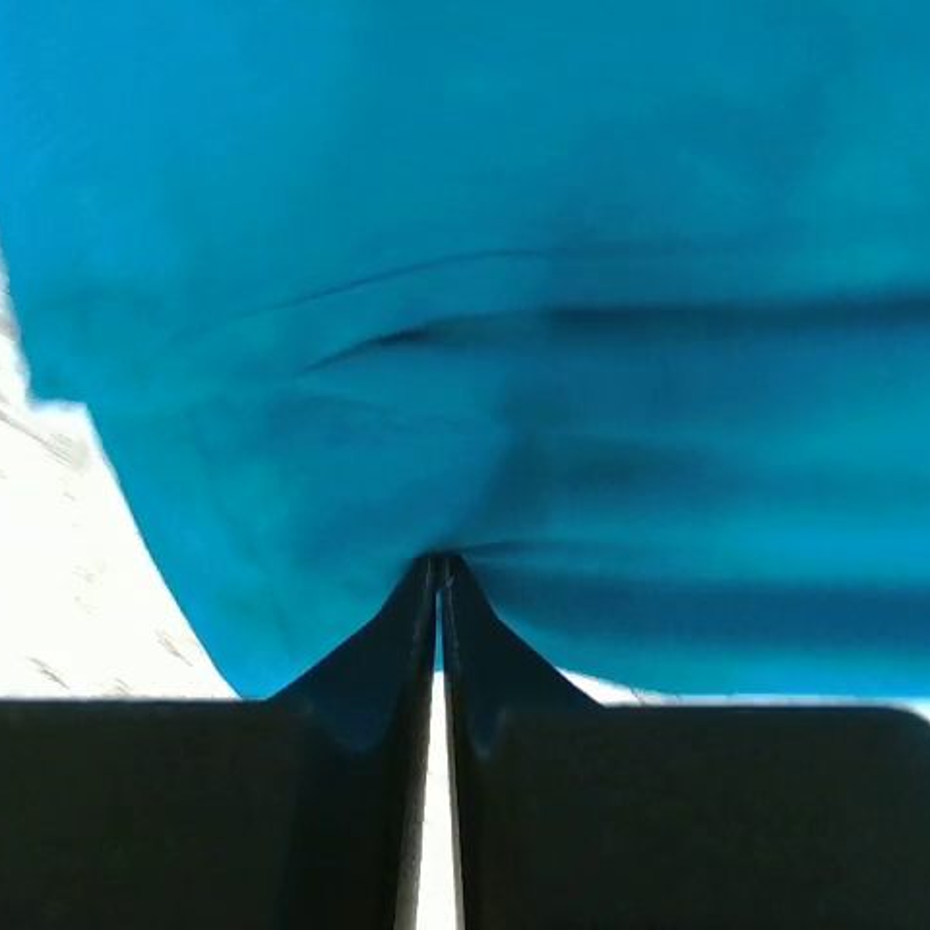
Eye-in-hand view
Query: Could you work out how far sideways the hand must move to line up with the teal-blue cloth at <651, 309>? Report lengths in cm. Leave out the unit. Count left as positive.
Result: -3.3
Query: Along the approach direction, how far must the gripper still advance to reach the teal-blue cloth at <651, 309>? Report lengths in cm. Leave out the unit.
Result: 1.2
